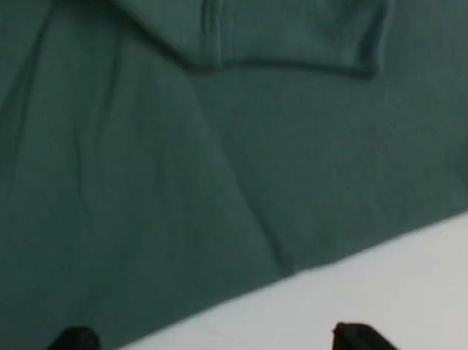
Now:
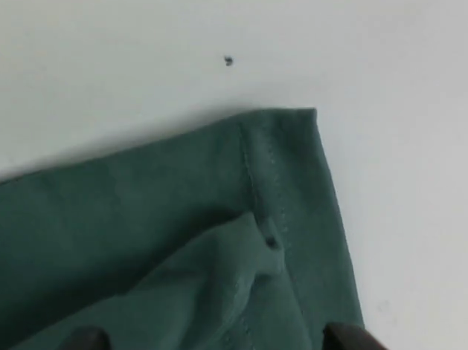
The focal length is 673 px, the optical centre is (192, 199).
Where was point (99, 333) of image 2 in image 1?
on the gripper
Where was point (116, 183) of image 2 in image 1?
out of view
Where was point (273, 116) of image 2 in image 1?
out of view
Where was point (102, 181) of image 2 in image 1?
out of view
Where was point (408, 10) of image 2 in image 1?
out of view
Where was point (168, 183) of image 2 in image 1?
out of view
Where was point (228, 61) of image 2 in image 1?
out of view
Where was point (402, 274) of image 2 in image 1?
out of view
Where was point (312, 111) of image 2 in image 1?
out of view
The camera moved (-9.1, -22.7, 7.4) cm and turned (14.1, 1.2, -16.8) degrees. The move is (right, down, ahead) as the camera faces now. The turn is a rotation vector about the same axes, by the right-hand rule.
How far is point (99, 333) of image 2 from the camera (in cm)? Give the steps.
Match in image 1: it moves with the camera, so can't triangulate
Depth: about 11.2 cm
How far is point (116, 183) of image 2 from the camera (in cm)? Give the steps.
Match in image 1: out of view, so can't triangulate
Depth: about 18.8 cm
